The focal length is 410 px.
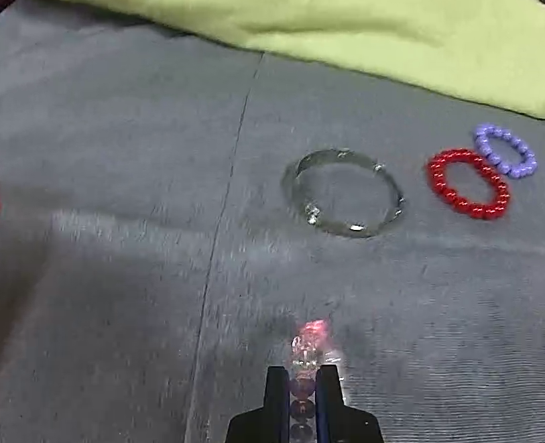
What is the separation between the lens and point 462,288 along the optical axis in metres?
0.185

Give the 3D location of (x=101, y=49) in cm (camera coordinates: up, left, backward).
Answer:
(14.8, 14.3, -30.4)

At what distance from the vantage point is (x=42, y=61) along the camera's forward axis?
0.940 feet

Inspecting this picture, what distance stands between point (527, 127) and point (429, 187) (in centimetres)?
18.8

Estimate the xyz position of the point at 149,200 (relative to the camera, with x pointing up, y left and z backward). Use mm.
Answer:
(11, 61, -200)

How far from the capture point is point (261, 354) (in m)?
0.152

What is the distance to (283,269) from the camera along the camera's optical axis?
0.599ft

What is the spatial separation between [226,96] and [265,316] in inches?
6.65

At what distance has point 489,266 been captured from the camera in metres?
0.198

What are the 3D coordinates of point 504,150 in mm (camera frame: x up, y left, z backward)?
(60, -179, -283)

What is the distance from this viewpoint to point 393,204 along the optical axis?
22.1cm

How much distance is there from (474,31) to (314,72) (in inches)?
7.28

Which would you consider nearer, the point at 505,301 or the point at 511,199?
the point at 505,301

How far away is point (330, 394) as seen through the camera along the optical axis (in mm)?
97

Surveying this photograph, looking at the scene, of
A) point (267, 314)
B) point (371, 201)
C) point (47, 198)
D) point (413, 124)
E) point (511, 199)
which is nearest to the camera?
point (267, 314)

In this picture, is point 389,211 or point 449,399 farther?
point 389,211

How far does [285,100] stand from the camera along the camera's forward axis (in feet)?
0.918

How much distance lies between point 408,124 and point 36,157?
249 mm

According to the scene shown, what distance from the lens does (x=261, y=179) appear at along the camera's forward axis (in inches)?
8.68

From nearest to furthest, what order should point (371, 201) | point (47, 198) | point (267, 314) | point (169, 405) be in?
point (169, 405), point (267, 314), point (47, 198), point (371, 201)

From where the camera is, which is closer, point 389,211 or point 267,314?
point 267,314

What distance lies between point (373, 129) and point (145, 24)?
0.230 m

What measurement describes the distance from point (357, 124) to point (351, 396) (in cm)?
18.7
